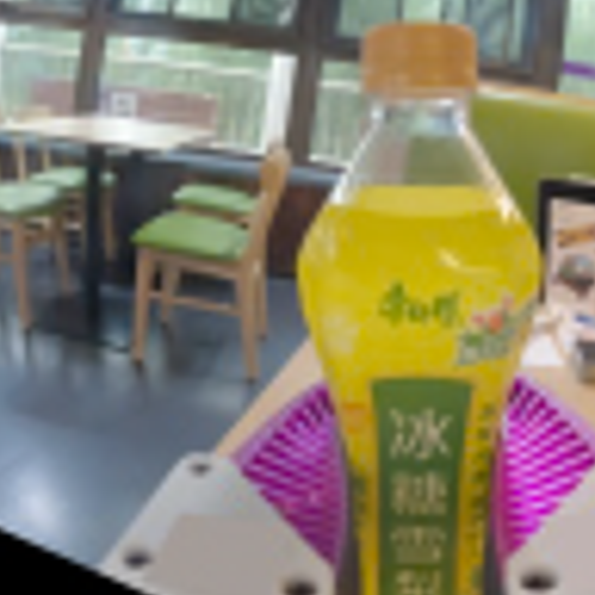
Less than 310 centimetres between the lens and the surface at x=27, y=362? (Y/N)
Y.
